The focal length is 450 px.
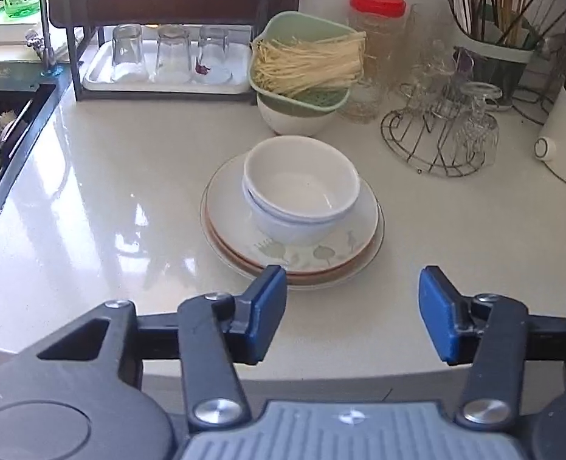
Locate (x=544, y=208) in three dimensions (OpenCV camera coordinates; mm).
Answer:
(388, -24, 604)

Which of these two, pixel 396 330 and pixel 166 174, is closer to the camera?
pixel 396 330

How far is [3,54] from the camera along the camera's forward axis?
2.335 feet

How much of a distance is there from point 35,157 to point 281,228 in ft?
1.212

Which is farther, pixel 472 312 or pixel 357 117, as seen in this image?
pixel 357 117

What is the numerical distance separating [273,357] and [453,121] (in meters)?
0.405

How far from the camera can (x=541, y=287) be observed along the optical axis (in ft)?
1.649

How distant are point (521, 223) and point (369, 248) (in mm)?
264

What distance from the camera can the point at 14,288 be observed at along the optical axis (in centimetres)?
42.7

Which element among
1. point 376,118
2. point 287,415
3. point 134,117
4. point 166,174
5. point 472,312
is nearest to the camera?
point 287,415

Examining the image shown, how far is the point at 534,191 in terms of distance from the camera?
626 millimetres

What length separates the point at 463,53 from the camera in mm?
636

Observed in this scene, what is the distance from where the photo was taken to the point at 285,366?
16.40 inches

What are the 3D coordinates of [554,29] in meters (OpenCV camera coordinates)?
(0.521, -0.384, 0.711)

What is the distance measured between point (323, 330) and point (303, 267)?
0.067m

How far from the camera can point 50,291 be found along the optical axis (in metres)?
0.433

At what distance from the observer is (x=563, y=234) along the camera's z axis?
1.872ft

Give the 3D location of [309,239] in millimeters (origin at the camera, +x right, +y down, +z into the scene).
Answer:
(26, 10, 460)

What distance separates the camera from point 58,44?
2.289 ft

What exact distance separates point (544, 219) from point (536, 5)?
449 mm

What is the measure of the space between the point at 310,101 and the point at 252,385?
1.196 ft

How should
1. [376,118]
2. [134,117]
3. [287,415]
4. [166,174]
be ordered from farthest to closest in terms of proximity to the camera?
[376,118], [134,117], [166,174], [287,415]
